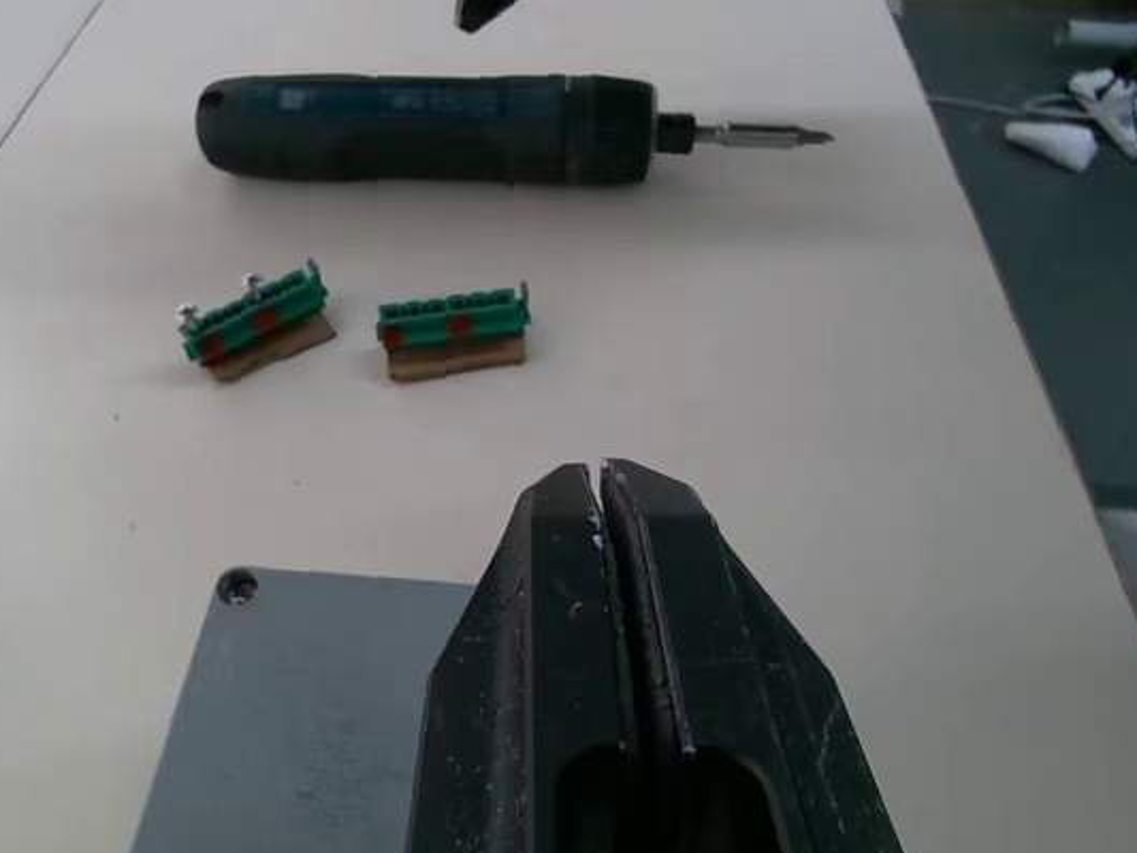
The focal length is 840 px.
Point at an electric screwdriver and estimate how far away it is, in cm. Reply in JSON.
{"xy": [572, 131], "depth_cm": 28.6}
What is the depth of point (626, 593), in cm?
7.2
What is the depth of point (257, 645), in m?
0.152
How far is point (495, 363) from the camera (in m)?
0.266
